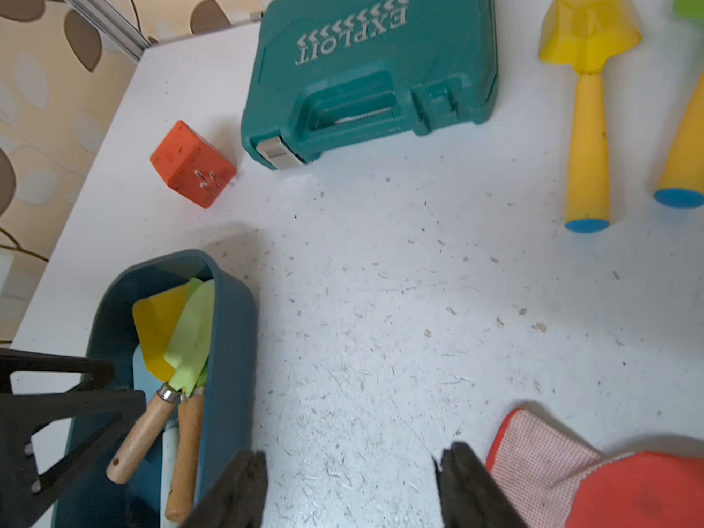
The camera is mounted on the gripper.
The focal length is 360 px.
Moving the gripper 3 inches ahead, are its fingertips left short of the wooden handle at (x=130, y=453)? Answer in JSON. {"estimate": true}
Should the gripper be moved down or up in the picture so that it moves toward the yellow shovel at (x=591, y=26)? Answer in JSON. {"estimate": "up"}
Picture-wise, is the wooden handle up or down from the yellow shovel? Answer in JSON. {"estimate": "down"}
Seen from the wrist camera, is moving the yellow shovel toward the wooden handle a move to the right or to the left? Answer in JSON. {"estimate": "left"}
